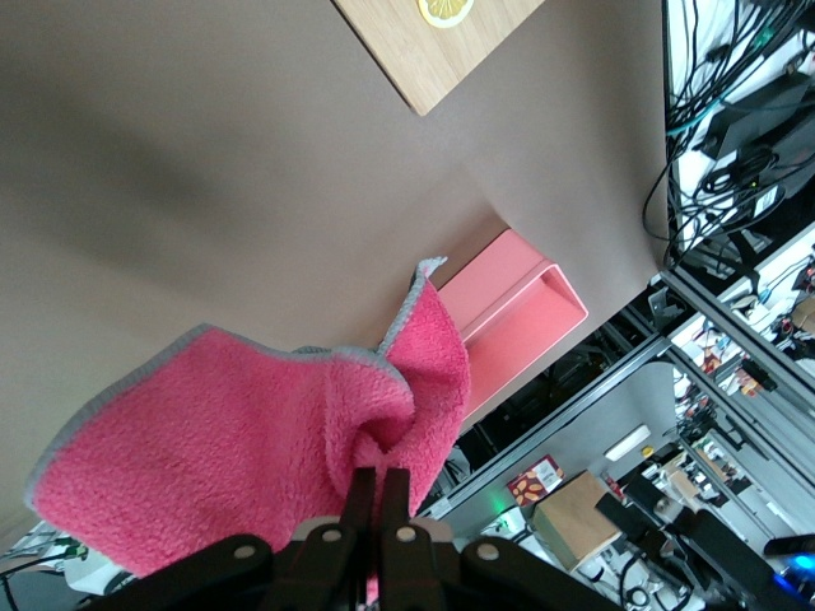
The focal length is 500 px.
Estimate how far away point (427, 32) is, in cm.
47.8
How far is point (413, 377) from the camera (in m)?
0.178
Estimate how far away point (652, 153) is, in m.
0.856
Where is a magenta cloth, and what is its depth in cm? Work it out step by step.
Location: (233, 435)
Edge pixels: (27, 501), (468, 373)
Size in the image = √((468 − 27)² + (501 − 373)²) = 459 px
Physical size ≈ 15.1 cm
Depth = focal length × physical size ÷ size in the image = 500 × 15.1 ÷ 459 = 16.4 cm
